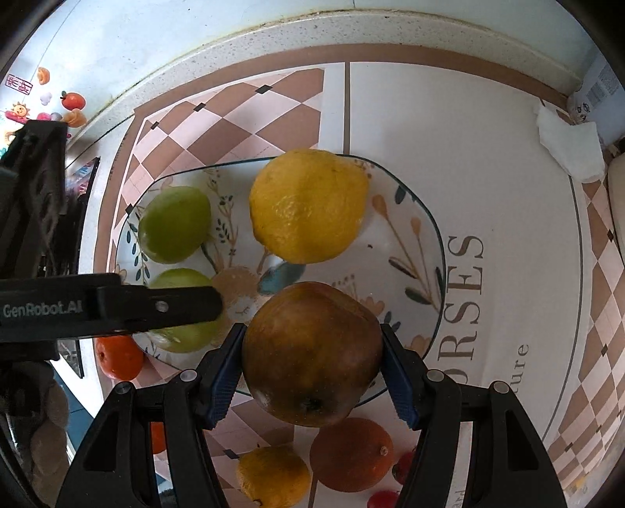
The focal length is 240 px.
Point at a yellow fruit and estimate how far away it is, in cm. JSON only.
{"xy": [309, 196], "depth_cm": 10.2}
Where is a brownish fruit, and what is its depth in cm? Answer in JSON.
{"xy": [311, 344], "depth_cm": 7.9}
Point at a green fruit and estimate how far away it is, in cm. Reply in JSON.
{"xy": [174, 224], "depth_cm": 14.0}
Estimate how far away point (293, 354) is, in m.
0.079
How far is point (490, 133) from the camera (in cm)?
13.8
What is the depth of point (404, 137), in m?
0.157
